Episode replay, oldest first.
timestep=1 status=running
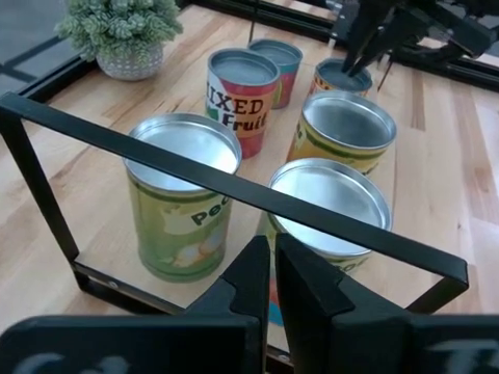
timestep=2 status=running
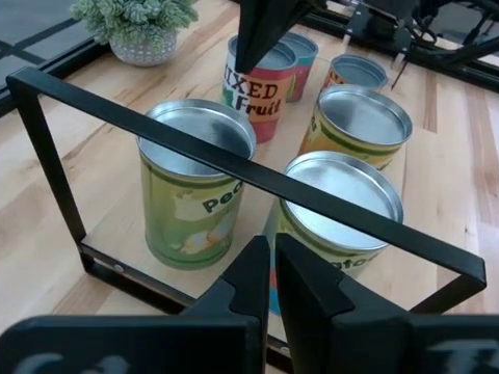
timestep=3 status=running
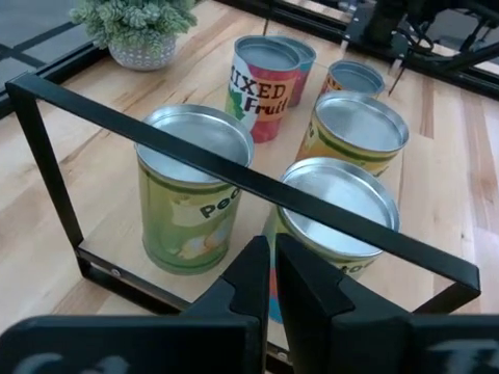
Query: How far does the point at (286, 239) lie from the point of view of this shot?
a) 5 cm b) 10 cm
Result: b) 10 cm
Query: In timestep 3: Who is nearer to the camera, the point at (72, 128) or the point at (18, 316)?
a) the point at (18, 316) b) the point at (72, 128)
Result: a) the point at (18, 316)
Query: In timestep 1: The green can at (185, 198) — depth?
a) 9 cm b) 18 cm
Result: b) 18 cm
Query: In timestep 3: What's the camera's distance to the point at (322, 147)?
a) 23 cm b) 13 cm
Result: a) 23 cm
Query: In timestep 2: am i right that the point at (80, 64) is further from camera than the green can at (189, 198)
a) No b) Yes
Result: b) Yes
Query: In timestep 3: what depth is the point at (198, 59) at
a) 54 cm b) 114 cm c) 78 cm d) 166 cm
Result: a) 54 cm
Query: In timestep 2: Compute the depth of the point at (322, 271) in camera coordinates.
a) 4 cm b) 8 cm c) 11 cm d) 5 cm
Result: b) 8 cm
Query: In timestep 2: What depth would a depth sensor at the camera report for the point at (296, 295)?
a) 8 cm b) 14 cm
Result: a) 8 cm
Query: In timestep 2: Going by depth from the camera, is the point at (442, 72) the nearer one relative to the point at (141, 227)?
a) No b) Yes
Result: a) No
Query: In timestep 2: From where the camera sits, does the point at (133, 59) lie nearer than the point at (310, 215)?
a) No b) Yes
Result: a) No
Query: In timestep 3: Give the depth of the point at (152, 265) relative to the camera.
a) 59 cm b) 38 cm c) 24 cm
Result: c) 24 cm
